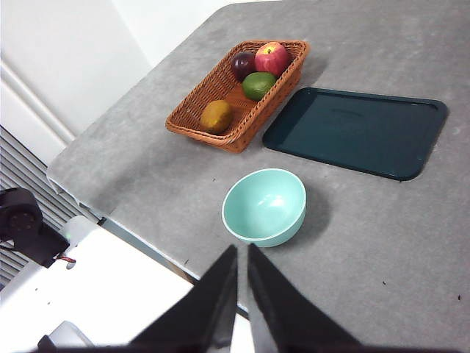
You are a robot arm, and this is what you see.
Q1. Which way should the glossy black tray at <379, 135> slide to get closer to the centre of the photo, left or right?
A1. left

Q2. Which half, bottom or top, does the glossy black tray at <379, 135> occupy after the frame is given a three-quarter turn clockwise?
A2. top

